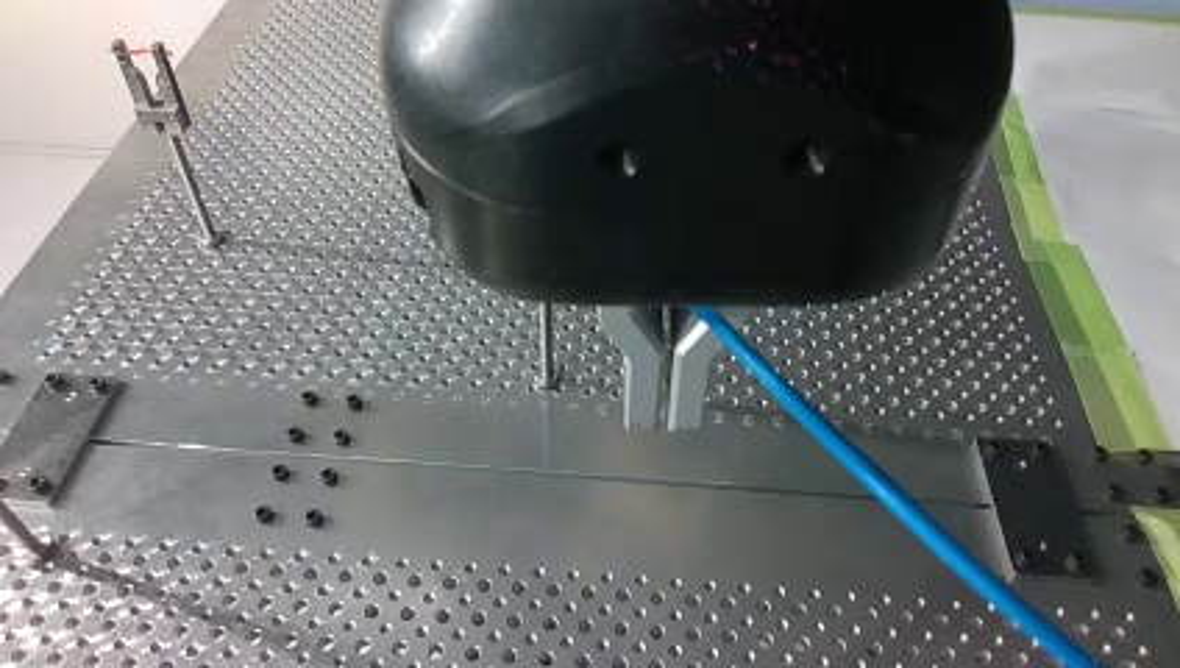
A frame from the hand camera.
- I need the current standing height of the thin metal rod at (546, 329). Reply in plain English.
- In this pose, the height of the thin metal rod at (546, 329) is 57 mm.
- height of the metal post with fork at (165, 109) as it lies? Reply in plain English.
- In this pose, the height of the metal post with fork at (165, 109) is 157 mm.
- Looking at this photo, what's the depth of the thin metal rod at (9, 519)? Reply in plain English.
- The depth of the thin metal rod at (9, 519) is 460 mm.
